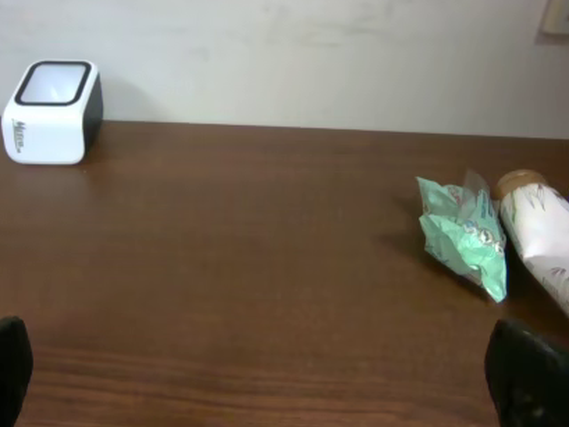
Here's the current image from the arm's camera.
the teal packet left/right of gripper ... right
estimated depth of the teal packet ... 14.2 inches
